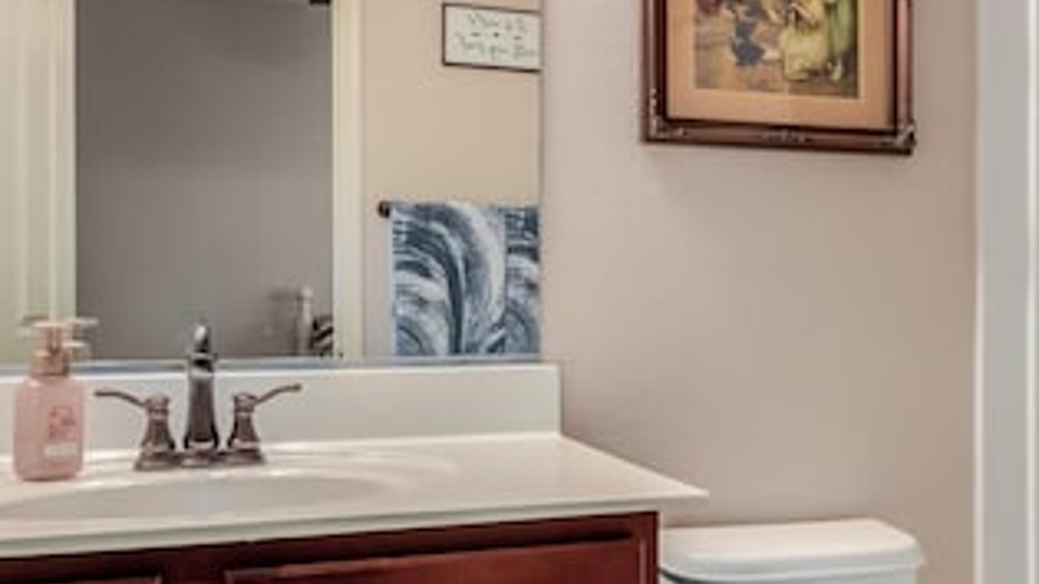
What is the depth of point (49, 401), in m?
1.343
